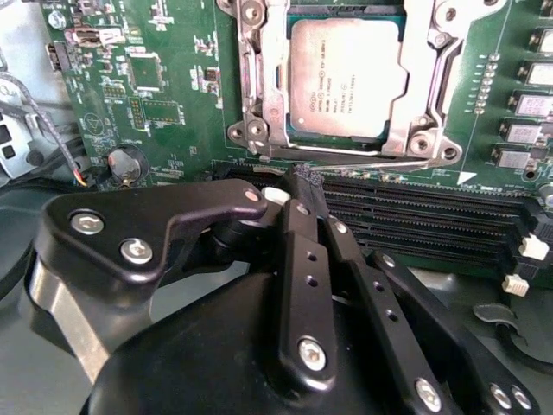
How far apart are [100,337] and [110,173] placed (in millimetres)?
156

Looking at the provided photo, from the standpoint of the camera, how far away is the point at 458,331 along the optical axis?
95 millimetres

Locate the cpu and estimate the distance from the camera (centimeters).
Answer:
[346, 78], 13.0 centimeters

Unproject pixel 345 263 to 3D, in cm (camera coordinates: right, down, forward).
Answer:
(2.1, 1.8, 10.5)

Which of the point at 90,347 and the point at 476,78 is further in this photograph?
the point at 476,78

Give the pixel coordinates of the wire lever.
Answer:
(396, 163)

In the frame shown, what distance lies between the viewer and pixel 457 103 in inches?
5.15

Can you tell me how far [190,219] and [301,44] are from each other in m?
0.081

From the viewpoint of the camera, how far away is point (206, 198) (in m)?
0.101

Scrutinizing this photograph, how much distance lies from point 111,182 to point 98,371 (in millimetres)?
165

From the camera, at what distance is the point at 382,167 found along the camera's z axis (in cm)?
15.2

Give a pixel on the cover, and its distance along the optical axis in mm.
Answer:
(258,95), 145 mm

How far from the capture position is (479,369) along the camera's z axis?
0.269 ft

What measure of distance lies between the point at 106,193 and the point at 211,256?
42mm

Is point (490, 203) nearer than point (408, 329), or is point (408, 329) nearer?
point (408, 329)

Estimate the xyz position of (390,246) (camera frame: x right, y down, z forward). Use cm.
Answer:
(5.7, 2.1, 17.0)

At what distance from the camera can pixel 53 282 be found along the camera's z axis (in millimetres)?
69

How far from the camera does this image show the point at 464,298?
16.2 centimetres

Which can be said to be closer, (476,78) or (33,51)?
(476,78)

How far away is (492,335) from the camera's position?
147 mm
